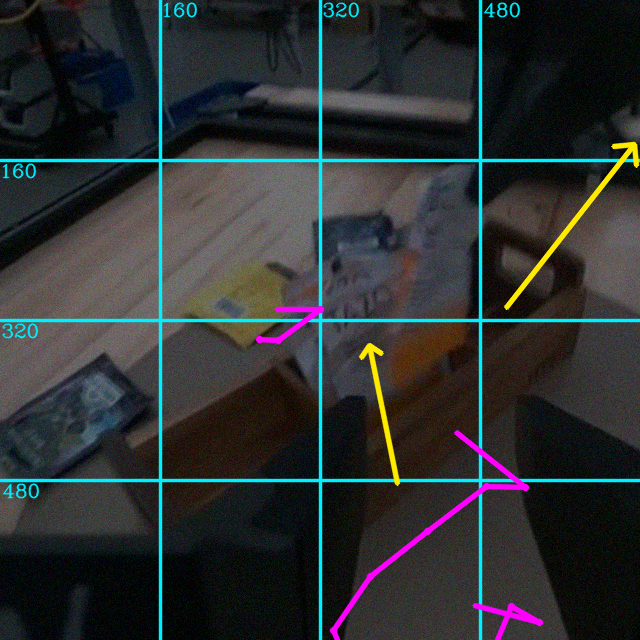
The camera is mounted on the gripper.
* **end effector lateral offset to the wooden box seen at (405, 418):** Left 5 mm.
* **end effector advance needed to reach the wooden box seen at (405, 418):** 122 mm.
